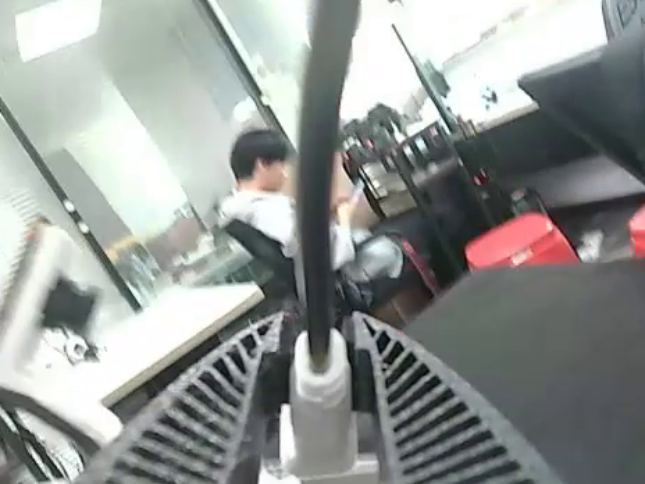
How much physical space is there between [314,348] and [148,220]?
8.460 feet

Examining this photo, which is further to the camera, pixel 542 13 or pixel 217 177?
pixel 217 177

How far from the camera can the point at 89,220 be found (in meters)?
2.529

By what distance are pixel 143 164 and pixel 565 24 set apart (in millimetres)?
1697

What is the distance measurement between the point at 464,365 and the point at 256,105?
2.359 metres

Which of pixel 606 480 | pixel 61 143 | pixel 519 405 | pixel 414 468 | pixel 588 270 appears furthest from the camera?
pixel 61 143

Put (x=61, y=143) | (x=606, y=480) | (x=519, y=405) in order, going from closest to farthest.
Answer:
(x=606, y=480) → (x=519, y=405) → (x=61, y=143)

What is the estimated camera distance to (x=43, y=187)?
8.188 ft

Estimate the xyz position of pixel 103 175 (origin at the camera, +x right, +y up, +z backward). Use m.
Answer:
(-0.866, 0.263, -2.564)

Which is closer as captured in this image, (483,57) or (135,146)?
(483,57)

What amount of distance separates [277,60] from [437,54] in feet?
2.635

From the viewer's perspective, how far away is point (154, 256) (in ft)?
8.480

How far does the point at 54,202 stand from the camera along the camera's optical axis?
250.2 centimetres

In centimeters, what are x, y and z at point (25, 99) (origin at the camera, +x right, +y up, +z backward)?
(-113.6, 54.8, -249.8)

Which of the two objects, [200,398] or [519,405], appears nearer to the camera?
[200,398]

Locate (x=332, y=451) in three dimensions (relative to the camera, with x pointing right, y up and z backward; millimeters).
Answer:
(2, -41, -124)

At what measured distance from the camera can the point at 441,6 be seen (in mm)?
2422

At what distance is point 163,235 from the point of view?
2.603 m

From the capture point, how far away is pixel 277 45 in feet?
9.346

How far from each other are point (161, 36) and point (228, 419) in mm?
2821

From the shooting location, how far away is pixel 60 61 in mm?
2552

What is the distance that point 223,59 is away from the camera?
2769 millimetres

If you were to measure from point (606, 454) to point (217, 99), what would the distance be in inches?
100.78
